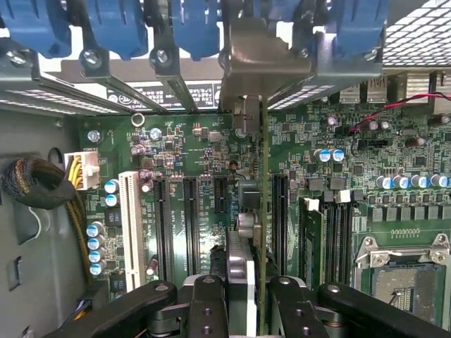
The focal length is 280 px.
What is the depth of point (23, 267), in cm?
14.1
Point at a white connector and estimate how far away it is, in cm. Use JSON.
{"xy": [89, 158], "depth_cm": 17.5}
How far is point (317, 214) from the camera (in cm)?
17.2
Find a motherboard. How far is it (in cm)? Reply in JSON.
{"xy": [384, 197], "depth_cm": 19.9}
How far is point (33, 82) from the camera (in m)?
0.081
